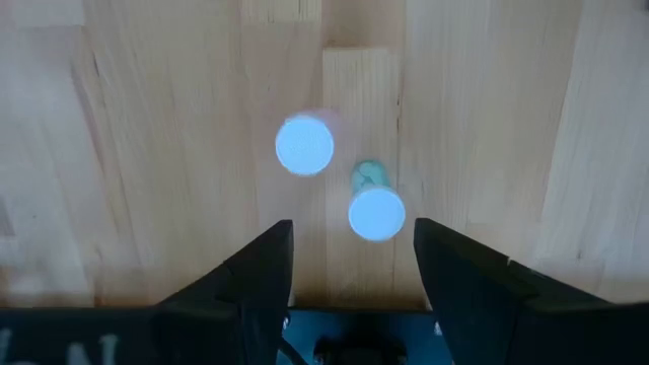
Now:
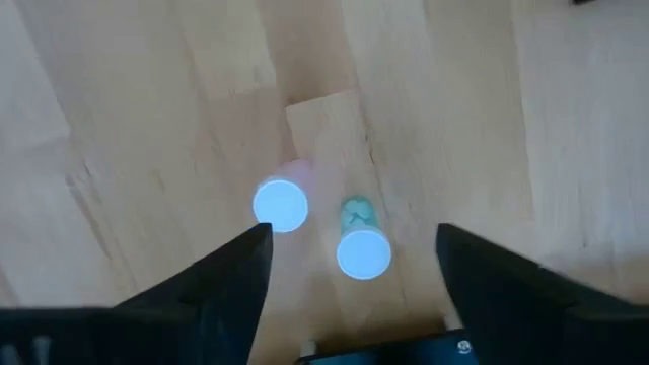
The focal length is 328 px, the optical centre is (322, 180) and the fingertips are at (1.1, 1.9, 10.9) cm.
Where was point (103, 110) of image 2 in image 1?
[127, 5]
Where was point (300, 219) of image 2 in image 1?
[323, 164]
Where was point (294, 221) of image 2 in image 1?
[316, 165]
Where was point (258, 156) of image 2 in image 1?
[283, 95]
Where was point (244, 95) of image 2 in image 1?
[283, 25]
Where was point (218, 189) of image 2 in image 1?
[234, 121]
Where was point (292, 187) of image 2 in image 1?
[323, 129]
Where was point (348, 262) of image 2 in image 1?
[357, 219]
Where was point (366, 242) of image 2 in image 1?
[382, 203]
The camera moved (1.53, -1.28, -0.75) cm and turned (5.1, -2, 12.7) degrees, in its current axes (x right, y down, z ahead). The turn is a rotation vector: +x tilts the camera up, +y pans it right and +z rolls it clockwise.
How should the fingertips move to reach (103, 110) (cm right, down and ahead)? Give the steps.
In image 1: (127, 5)
Lens distortion: small
With the camera's turn undone = (127, 5) rotated by (-5.1, 2, -12.7) degrees = (120, 86)
Parallax in y = 86 - 110 = -24 px
Pixels from centre = 86 - 180 = -94 px
Depth = (focal length * move down - pixels from centre * move ahead) / parallax = (328 * (-1.28) - (-94) * (-0.75)) / (-24) = (-419.84 - 70.5) / (-24) = -490.34 / (-24) = 20.4 cm
Right of the camera: about -13.8 cm
Down from the camera: about -4.5 cm
Offset = (right, down, depth) - fingertips = (-13.8, -4.5, 20.4) - (1.1, 1.9, 10.9) = (-14.9, -6.4, 9.5) cm
Would the fingertips close on that exact spot? no
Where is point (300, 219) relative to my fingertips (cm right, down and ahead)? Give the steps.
In image 1: (323, 164)
Lens distortion: small
With the camera's turn undone = (323, 164) rotated by (-5.1, 2, -12.7) degrees = (334, 192)
Parallax in x = 334 - 300 = 34 px
Pixels from centre = 334 - 322 = 12 px
Depth = (focal length * move right - pixels from centre * move ahead) / parallax = (328 * 1.53 - 12 * (-0.75)) / 34 = (501.84 - (-9)) / 34 = 510.84 / 34 = 15.0 cm
Right of the camera = (x - centre x) * depth / focal length = (300 - 322) * 15.0 / 328 = -1.0 cm
Down from the camera = (y - centre y) * depth / focal length = (219 - 180) * 15.0 / 328 = 1.8 cm
Offset = (right, down, depth) - fingertips = (-1.0, 1.8, 15.0) - (1.1, 1.9, 10.9) = (-2.1, -0.1, 4.1) cm
Would the fingertips close on that exact spot? no
